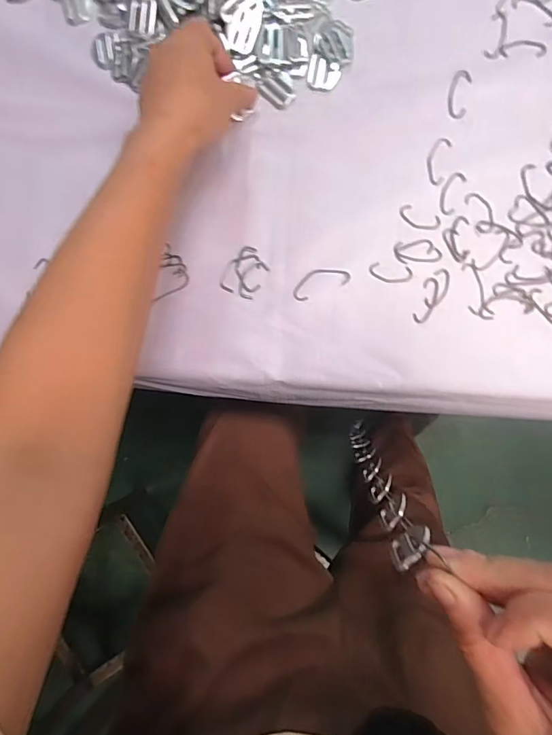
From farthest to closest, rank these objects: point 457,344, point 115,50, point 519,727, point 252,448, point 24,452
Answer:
point 252,448 → point 115,50 → point 457,344 → point 24,452 → point 519,727

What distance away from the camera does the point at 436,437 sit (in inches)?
42.74

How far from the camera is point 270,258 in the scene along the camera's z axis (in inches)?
14.81

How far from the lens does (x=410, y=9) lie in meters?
0.378

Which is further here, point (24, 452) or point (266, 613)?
point (266, 613)

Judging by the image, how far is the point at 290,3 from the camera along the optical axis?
38.5 cm

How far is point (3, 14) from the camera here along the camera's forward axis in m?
0.413

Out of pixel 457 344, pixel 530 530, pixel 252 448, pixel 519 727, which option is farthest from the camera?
pixel 530 530

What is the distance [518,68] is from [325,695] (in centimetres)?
52.7

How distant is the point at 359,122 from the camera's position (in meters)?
0.377

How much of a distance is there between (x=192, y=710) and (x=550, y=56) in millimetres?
593

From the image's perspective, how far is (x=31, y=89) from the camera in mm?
405

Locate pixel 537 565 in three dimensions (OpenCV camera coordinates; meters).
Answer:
(0.102, 0.078, 0.182)

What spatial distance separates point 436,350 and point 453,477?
84.1 centimetres

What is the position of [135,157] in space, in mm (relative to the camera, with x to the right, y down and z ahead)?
(-84, -125, 278)

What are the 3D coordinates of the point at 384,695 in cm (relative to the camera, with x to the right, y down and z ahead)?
(9.3, 28.2, 40.0)

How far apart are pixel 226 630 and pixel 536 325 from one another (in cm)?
35.7

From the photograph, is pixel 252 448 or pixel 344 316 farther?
pixel 252 448

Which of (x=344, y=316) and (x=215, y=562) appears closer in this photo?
(x=344, y=316)

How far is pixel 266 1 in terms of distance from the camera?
1.251 ft

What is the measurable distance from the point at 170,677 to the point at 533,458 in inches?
38.61

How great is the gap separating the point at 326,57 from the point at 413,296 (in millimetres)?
208

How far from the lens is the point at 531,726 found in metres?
0.172
